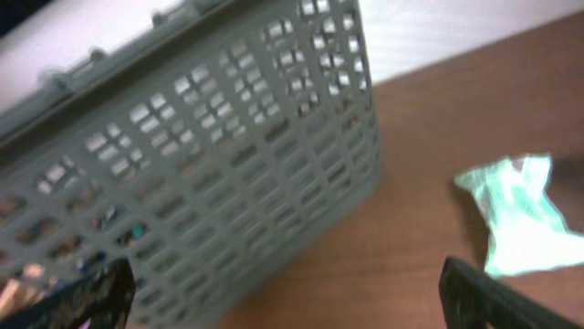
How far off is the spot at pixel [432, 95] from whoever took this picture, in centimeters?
roughly 47.9 cm
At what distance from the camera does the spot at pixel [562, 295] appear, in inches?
roughly 8.9 in
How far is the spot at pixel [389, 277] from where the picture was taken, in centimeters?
roughly 29.3 cm
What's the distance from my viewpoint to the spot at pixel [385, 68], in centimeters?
roughly 57.8 cm
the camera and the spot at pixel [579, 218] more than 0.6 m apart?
no
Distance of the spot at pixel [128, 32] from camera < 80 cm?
yes
